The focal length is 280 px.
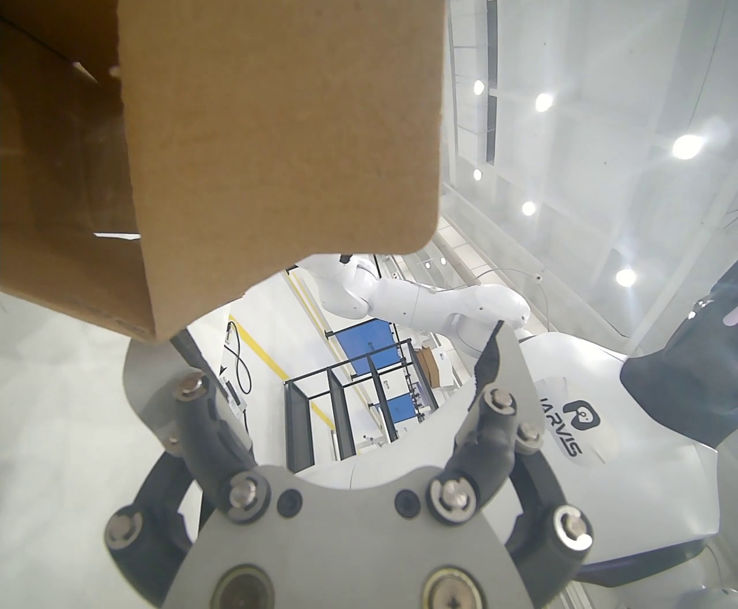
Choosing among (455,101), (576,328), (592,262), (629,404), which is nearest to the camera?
(629,404)

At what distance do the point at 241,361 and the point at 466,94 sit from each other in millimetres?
5317

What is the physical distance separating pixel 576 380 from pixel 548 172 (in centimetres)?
453.5

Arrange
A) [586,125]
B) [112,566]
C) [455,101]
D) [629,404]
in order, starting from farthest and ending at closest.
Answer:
[455,101]
[586,125]
[629,404]
[112,566]

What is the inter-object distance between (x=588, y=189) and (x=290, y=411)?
421.9 centimetres

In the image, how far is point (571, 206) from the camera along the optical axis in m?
3.529

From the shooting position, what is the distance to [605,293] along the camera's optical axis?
139.10 inches

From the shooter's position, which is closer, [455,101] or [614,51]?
[614,51]

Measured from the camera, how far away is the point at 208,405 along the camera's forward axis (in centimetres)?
7.7

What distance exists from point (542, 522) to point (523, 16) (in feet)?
16.387

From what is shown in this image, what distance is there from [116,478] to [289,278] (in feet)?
11.085

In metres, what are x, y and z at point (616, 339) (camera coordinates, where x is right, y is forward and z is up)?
(3.506, 3.479, -0.397)

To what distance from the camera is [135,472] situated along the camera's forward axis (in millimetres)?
277

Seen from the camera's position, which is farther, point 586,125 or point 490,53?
point 490,53

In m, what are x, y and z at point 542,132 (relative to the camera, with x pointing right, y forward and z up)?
(2.507, 3.468, 2.332)

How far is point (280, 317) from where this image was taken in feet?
8.921

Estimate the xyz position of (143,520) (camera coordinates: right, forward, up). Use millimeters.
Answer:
(-50, 61, -50)

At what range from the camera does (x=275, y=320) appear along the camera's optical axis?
2570mm

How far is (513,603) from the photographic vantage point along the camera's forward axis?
0.042 m

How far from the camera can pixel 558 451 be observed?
0.275 m

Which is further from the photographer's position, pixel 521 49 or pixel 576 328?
pixel 576 328

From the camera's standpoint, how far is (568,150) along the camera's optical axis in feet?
10.637

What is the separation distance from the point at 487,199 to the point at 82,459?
5844 mm
